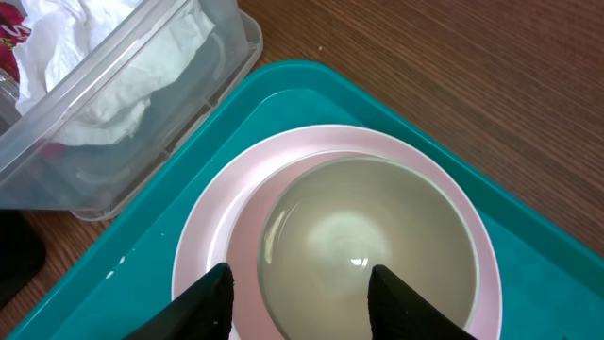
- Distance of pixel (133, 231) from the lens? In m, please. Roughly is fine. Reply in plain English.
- Somewhere near 0.21 m.
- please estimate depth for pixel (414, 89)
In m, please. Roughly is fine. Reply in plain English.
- I'd say 0.22 m.
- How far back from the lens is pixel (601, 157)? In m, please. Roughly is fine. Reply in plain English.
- Maybe 0.20 m.
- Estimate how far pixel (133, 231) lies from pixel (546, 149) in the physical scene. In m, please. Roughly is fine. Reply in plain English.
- ~0.29 m
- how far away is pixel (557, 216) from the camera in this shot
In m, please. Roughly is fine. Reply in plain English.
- I'd say 0.20 m.
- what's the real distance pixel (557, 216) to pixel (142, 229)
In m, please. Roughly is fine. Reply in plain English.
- Straight line: 0.28 m.
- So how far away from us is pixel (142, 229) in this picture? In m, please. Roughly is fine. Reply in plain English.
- Maybe 0.21 m.
